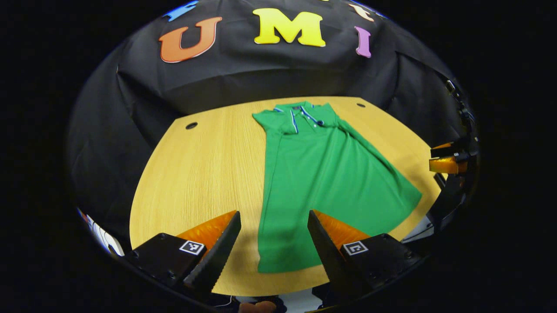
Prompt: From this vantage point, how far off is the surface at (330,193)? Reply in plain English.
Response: 23.0cm or so.

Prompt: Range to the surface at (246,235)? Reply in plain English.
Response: I'd estimate 18.4cm.

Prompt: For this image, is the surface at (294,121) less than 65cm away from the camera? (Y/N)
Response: Y

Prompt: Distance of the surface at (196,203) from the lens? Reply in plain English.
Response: It's 22.2cm away.

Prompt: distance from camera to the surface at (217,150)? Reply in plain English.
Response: The depth is 33.4cm.

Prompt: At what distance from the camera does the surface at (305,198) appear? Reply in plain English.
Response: Its depth is about 22.8cm.

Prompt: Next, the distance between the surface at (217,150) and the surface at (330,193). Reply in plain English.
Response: ~28.6cm

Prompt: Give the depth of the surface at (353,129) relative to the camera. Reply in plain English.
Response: Depth: 35.7cm.

